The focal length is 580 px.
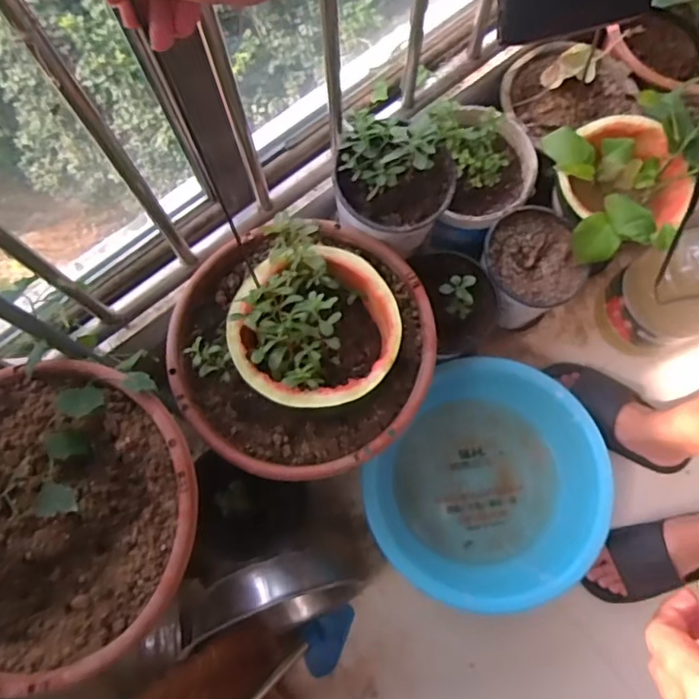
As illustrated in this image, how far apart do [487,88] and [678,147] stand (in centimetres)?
31.6

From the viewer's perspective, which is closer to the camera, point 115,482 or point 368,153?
point 115,482

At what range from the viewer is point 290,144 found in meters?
0.895

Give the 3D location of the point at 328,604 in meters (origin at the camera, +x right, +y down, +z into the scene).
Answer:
(-0.032, 0.396, 0.904)

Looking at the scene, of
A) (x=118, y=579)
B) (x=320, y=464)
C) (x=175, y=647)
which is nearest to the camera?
(x=118, y=579)

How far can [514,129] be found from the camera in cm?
95.4

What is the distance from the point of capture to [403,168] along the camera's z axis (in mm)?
752

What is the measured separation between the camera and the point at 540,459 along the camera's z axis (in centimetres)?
98.9

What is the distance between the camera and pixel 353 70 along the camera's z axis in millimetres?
1055

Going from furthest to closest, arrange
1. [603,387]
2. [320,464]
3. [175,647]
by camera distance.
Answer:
1. [603,387]
2. [175,647]
3. [320,464]

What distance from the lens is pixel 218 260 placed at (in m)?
0.761

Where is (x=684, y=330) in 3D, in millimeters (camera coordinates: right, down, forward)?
(505, -29, 877)

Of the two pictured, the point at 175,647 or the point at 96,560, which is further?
the point at 175,647

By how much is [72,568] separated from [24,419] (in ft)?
0.570

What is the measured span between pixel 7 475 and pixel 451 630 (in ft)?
2.223

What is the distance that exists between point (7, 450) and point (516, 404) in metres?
0.727

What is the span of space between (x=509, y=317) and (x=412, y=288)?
0.305 meters

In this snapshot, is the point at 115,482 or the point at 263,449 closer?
the point at 115,482

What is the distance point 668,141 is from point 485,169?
261 mm

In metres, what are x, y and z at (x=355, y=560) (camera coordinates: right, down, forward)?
(0.010, 0.338, 0.936)

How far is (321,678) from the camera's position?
2.967ft

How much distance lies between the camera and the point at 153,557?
618 millimetres

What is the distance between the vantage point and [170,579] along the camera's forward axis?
0.590 m
